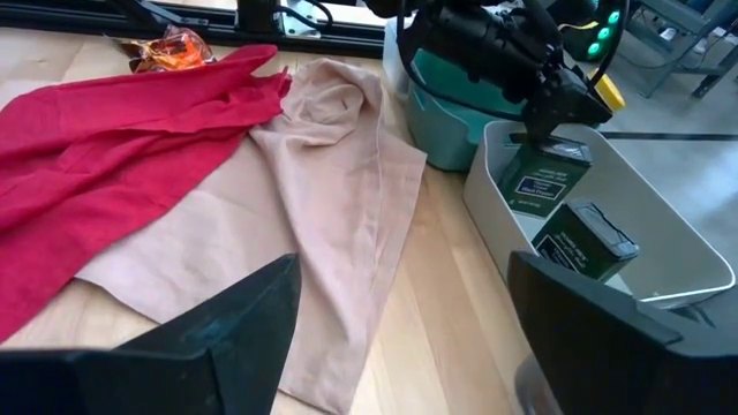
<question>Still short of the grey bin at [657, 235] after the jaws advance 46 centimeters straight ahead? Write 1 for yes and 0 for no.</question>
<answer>0</answer>
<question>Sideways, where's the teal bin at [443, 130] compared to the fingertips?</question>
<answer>6.1 centimeters right</answer>
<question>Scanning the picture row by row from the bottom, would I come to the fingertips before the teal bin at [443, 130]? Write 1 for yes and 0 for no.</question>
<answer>1</answer>
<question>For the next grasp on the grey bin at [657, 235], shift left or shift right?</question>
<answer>right</answer>
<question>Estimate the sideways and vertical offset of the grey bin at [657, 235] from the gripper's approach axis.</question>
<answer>24.5 centimeters right, 8.5 centimeters down</answer>
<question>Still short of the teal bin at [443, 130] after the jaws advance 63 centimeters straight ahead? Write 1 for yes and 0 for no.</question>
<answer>0</answer>
